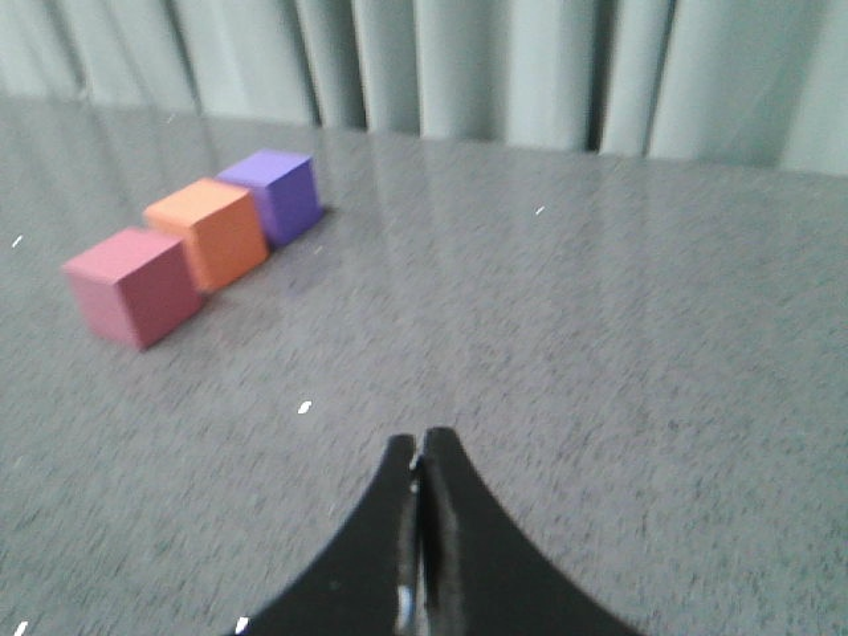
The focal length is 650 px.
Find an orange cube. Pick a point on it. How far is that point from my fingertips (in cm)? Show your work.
Where the fingertips would meet: pixel (436, 481), depth ≈ 11.7 cm
Orange cube: pixel (213, 215), depth ≈ 50.4 cm
Ahead = object depth - fingertip depth = 50.4 - 11.7 = 38.7 cm
Right of the fingertips ≈ -16.1 cm
Down from the fingertips ≈ -9.9 cm
Total distance = √(ahead² + right² + down²) = √(38.7² + (-16.1)² + (-9.9)²) = 43.1 cm
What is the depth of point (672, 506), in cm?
31.4
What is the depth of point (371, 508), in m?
0.086
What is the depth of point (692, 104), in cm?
60.9
